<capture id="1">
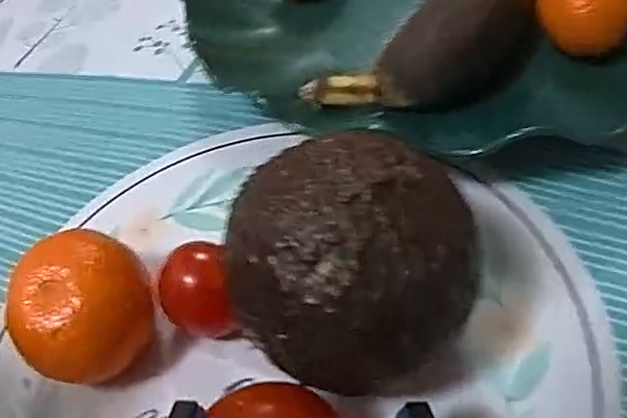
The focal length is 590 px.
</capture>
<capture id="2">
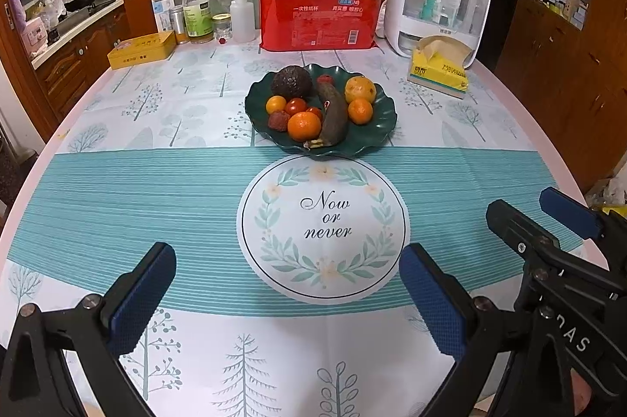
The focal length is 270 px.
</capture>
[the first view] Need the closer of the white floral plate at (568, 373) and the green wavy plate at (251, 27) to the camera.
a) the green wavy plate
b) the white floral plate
b
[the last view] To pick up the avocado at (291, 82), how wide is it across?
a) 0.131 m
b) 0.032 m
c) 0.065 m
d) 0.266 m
c
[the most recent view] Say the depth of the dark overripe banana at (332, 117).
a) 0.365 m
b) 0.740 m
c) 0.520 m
a
